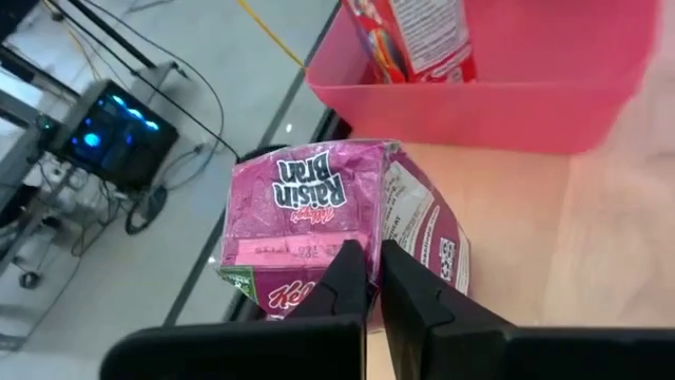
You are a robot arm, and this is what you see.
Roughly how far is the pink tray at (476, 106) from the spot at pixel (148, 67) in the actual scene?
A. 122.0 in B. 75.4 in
A. 122.0 in
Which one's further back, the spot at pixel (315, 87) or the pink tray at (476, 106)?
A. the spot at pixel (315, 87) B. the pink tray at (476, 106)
A. the spot at pixel (315, 87)
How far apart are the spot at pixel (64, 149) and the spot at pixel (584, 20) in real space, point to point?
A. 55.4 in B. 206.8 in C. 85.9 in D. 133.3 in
C. 85.9 in
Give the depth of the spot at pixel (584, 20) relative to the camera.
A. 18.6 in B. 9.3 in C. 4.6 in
B. 9.3 in
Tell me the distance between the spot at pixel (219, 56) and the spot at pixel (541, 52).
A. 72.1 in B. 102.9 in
B. 102.9 in
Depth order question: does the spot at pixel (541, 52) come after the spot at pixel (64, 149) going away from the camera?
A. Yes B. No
B. No
